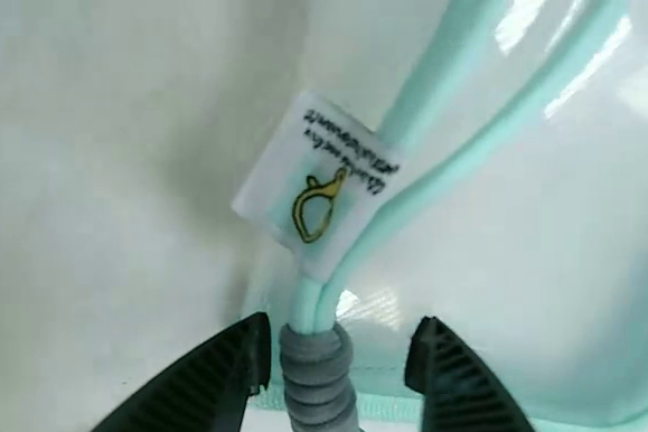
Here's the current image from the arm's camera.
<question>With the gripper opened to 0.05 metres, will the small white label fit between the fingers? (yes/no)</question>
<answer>Yes</answer>
